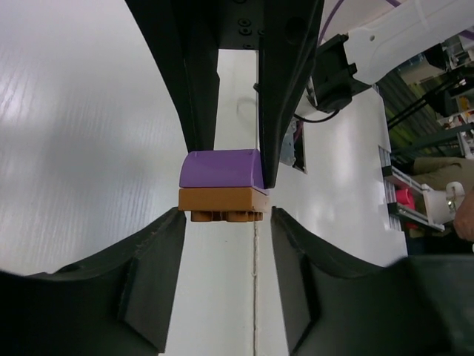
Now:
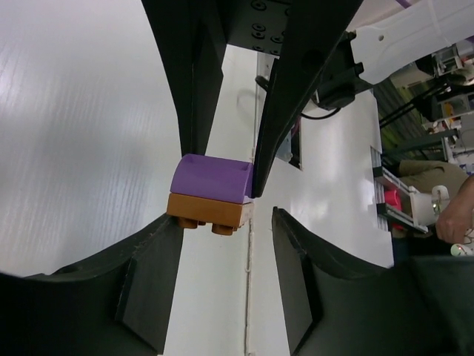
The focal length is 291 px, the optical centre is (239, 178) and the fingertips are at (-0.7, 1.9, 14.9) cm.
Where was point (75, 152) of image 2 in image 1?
[82, 165]
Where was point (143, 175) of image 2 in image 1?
[147, 185]
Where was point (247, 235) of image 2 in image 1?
[253, 240]
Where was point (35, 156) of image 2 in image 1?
[45, 169]
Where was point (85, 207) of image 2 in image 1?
[93, 218]
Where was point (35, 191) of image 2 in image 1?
[45, 204]
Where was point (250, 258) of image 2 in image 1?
[256, 262]
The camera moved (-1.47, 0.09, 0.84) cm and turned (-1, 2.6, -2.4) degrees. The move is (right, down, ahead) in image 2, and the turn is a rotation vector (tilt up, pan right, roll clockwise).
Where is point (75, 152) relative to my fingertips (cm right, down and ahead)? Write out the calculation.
In image 1: (82, 165)
Lens distortion: small, but the point shifts too little to triangulate reliably
Depth by eye ~ 25.8 cm
Right of the camera ~ -14.7 cm
Down from the camera ~ -2.3 cm
Offset = (right, down, depth) - fingertips = (-14.7, -2.3, 25.8) - (-0.7, 1.9, 14.9) = (-14.0, -4.2, 10.9) cm
Would the fingertips close on that exact spot? no
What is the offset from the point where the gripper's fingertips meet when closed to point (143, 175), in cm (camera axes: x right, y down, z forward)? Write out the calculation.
In image 1: (147, 185)
Lens distortion: small
Corrected for the turn = (147, 185) rotated by (1, -2.6, 2.4) degrees = (132, 176)
Parallax in x = 132 - 143 = -11 px
Pixels from centre = 132 - 239 = -107 px
Depth = (focal length * move right - pixels from centre * move ahead) / parallax = (291 * (-1.47) - (-107) * 0.84) / (-11) = (-427.77 - (-89.88)) / (-11) = -337.89 / (-11) = 30.7 cm
Right of the camera = (x - centre x) * depth / focal length = (143 - 239) * 30.7 / 291 = -10.1 cm
Down from the camera = (y - centre y) * depth / focal length = (175 - 178) * 30.7 / 291 = -0.3 cm
Offset = (right, down, depth) - fingertips = (-10.1, -0.3, 30.7) - (-0.7, 1.9, 14.9) = (-9.4, -2.2, 15.8) cm
Would the fingertips close on that exact spot? no
